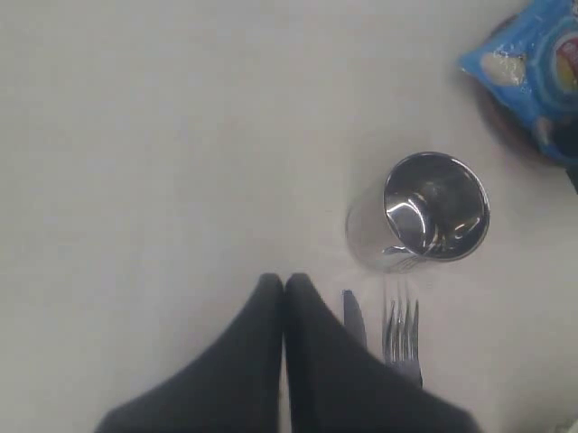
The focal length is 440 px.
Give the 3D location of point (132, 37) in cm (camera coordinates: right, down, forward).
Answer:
(-12.4, -12.7, 35.7)

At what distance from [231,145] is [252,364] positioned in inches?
11.15

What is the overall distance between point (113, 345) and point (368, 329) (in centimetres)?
17.3

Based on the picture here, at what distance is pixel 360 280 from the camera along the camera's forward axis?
328mm

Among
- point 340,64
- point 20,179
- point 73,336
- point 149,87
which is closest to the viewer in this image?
point 73,336

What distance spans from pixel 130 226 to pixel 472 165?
27.5cm

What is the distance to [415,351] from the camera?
0.319 metres

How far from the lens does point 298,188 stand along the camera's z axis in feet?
1.122

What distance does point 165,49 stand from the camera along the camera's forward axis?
35.9 centimetres

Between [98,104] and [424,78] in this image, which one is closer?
[98,104]

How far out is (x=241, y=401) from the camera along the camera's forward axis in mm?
58

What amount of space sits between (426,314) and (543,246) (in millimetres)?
118

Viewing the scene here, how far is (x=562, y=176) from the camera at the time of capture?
1.260 ft

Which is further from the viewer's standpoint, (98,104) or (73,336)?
(98,104)

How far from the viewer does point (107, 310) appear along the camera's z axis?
0.295 meters

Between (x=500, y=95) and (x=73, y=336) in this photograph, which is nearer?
(x=73, y=336)

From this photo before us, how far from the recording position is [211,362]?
72 mm

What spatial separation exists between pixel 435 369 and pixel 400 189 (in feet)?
0.428

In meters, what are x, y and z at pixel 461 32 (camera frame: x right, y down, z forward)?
(0.160, -0.151, 0.413)

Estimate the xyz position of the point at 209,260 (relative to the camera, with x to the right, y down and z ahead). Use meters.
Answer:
(-0.056, 0.045, 0.315)

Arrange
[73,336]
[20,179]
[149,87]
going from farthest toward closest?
[149,87] > [20,179] > [73,336]

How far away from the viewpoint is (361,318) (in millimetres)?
320

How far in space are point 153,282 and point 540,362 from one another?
0.944 ft
